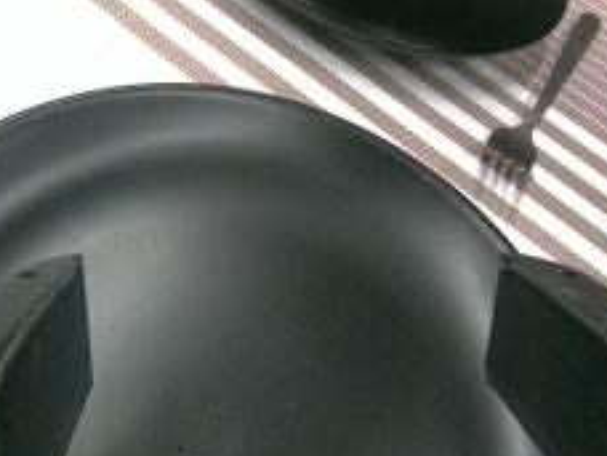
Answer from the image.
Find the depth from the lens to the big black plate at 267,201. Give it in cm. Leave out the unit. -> 19.4
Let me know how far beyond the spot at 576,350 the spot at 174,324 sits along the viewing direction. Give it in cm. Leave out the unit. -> 8.3
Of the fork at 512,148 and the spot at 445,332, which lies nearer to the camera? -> spot at 445,332
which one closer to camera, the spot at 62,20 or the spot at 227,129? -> spot at 227,129
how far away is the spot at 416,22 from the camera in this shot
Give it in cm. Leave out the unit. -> 30.0
